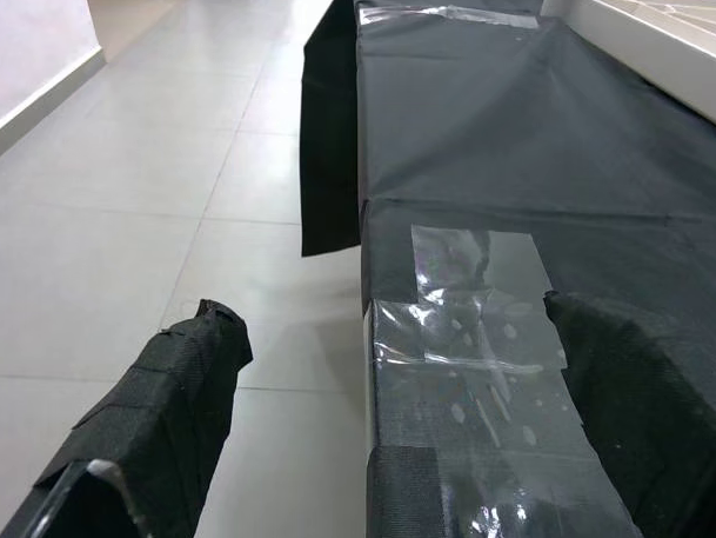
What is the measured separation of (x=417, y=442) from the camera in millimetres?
135

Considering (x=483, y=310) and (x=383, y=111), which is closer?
(x=483, y=310)

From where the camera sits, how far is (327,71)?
74.3cm

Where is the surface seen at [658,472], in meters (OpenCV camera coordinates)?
(0.044, 0.030, 0.068)

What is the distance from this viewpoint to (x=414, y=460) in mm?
131

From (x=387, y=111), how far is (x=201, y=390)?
0.838 feet

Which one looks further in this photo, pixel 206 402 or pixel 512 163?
pixel 512 163

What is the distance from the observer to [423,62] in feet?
1.225

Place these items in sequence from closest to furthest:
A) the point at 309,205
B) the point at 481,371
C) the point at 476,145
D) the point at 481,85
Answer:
1. the point at 481,371
2. the point at 476,145
3. the point at 481,85
4. the point at 309,205

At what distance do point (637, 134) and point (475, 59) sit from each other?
0.477ft

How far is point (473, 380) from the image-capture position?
0.503ft

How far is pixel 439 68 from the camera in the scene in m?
0.367

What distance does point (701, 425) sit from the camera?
60 millimetres

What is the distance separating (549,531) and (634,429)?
0.061m

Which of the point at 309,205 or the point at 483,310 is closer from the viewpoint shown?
the point at 483,310

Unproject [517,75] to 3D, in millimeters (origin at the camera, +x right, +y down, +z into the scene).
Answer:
(125, -149, 368)

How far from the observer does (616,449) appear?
0.078m

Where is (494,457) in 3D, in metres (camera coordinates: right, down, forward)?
(0.039, 0.053, 0.133)

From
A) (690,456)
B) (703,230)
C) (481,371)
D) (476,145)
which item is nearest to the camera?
(690,456)

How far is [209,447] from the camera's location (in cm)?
8.3

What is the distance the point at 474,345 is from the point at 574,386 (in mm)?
72

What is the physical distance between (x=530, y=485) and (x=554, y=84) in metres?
0.325

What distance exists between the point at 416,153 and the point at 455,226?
6.6 centimetres
